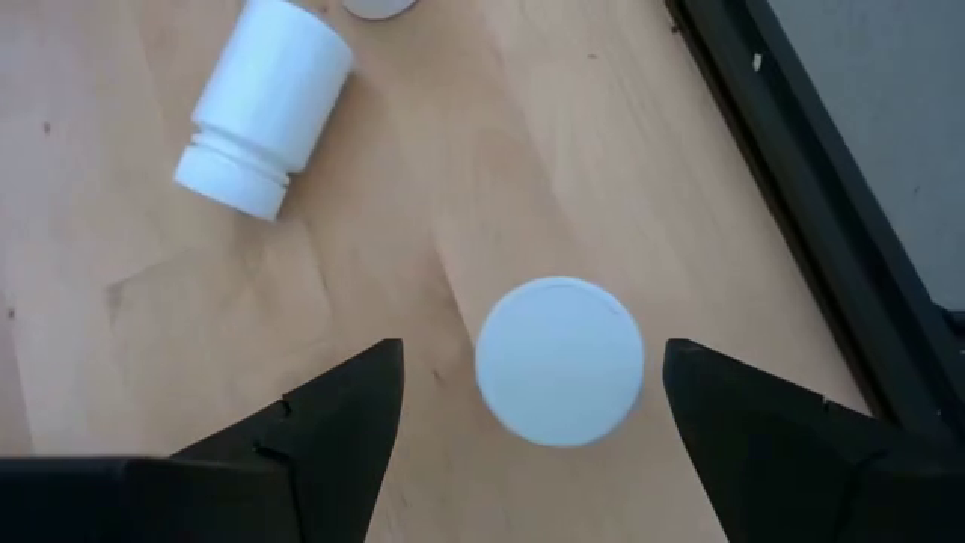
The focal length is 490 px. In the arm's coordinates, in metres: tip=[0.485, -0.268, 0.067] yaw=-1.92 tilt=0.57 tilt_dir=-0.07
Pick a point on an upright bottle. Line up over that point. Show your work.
Upright bottle: pixel (561, 362)
Spot straight below the gripper: (532, 356)
Error right in the image ≈ 0.007 m
Error up in the image ≈ -0.001 m
Image right, in the arm's axes = (cos(yaw), sin(yaw)) = (cos(-1.92), sin(-1.92)) = (-0.342, -0.940)
Image up, in the arm's axes = (-sin(yaw), cos(yaw)) = (0.940, -0.342)
Move = error right × image right + error up × image up = 0.007 × (-0.342, -0.940) + (-0.001) × (0.940, -0.342) = (-0.003, -0.006) m
Goal = tip + move = (0.485, -0.268) + (-0.003, -0.006) = (0.482, -0.274) m
Distance to move = √((-0.003)² + (-0.006)²) = 0.007 m
Lined up before moving (within 0.02 m)? 0.007 < 0.02, so yes
